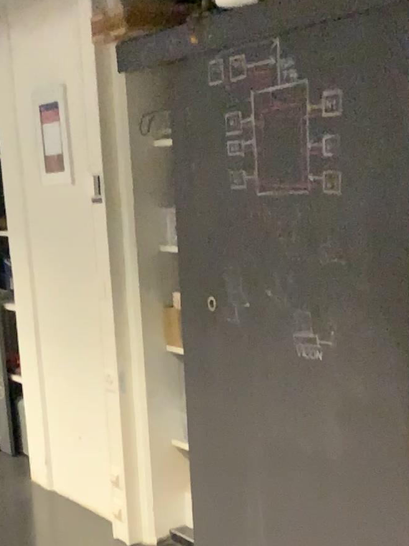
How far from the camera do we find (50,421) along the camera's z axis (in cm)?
471

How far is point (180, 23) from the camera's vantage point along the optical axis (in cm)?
365

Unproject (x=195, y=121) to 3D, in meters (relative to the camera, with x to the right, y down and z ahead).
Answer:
(-0.03, -0.51, 3.46)

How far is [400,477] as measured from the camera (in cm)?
282

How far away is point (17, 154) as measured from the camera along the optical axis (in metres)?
4.71

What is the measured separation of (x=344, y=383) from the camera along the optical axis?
2.94 meters

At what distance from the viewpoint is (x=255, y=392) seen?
333cm

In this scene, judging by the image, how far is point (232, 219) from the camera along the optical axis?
3.35 metres

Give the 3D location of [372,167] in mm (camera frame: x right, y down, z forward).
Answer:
(454, -280, 2773)

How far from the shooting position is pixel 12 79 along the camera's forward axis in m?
4.68

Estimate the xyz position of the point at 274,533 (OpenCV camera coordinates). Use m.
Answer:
(0.24, 0.88, 3.31)

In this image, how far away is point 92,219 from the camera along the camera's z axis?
3.99m
